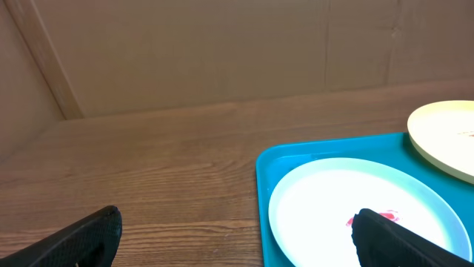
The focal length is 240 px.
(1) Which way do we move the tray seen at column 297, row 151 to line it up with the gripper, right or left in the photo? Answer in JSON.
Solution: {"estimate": "left"}
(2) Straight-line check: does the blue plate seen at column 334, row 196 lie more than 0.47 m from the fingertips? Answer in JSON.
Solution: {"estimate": false}
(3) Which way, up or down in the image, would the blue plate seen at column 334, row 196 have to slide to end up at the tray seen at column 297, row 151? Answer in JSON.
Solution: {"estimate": "up"}
